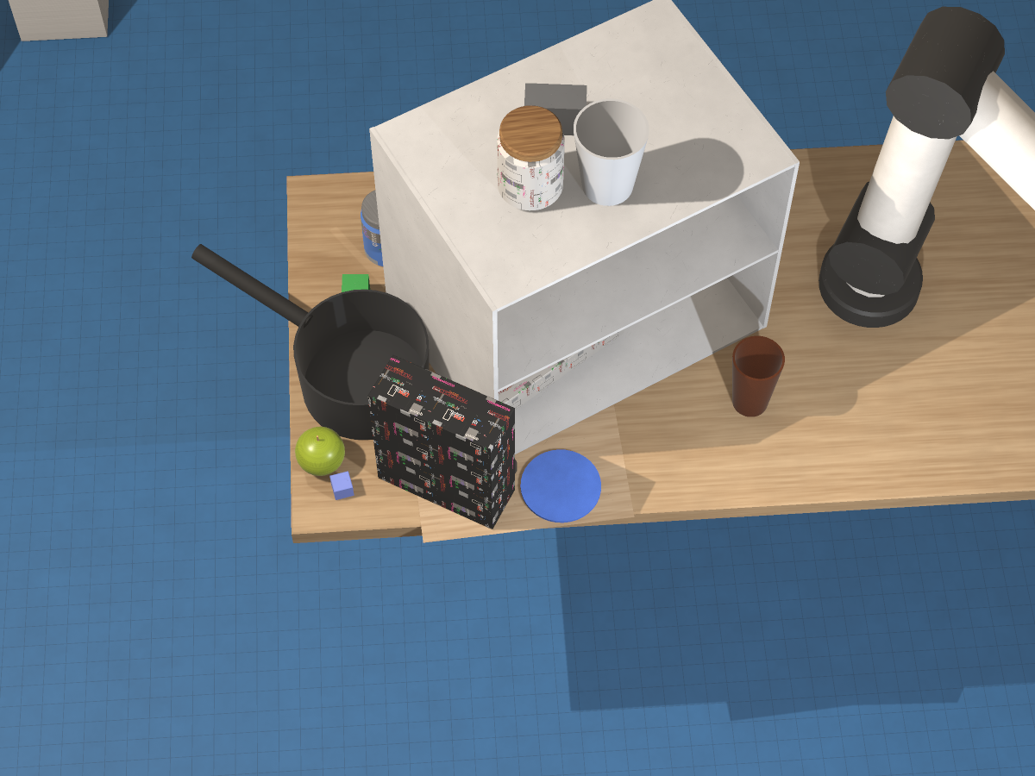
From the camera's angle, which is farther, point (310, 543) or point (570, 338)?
point (310, 543)

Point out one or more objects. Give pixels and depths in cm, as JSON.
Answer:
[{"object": "cube", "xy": [341, 485], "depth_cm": 258.2}, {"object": "jar", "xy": [530, 158], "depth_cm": 228.5}]

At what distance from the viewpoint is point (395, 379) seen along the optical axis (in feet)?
8.008

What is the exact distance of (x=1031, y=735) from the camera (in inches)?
122.55

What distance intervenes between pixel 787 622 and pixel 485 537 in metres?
0.491

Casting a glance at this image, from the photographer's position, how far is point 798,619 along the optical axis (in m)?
3.206

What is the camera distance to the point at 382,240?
103.44 inches

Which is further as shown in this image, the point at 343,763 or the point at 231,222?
the point at 231,222

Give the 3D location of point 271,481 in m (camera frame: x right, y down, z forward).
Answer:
(-0.395, 0.150, 3.325)

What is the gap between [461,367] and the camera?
2.556 m

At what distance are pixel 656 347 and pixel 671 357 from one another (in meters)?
0.024

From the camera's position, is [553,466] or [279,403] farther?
[279,403]

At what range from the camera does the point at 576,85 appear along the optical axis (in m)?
2.401

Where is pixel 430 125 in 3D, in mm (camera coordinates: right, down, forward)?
(-102, -308, 2435)

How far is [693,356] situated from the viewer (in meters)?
2.697

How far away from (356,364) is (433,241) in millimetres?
341

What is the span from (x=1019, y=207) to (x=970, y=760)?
0.846 m

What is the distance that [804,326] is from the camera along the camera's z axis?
8.945 ft
